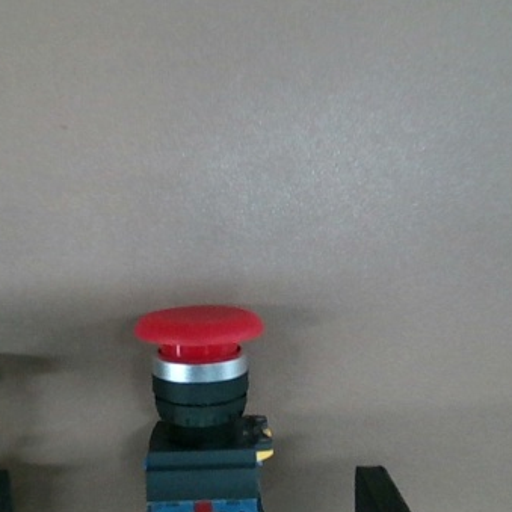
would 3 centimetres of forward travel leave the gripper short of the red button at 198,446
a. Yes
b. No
b.
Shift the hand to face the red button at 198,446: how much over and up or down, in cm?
Right 0.4 centimetres / up 0.4 centimetres
